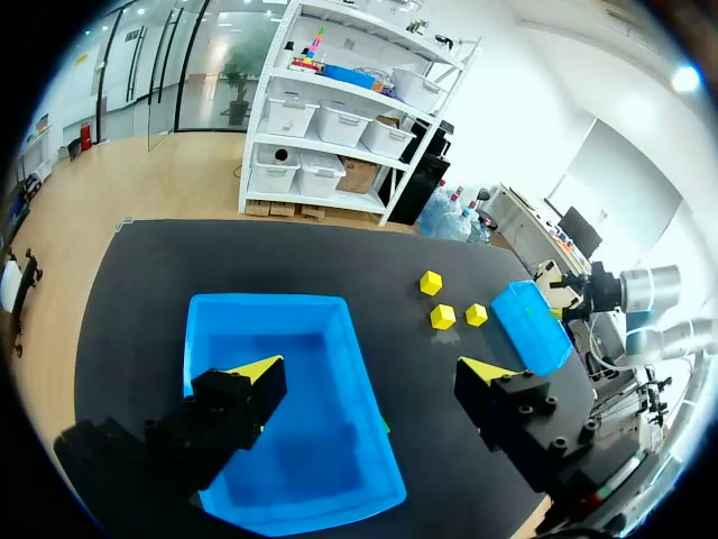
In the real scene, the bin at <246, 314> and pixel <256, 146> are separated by 140.6 cm, point to point.
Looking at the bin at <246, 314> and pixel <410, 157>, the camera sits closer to the bin at <246, 314>.
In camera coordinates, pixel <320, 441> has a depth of 20.7 cm.
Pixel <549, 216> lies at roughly 262.2 cm from the camera.
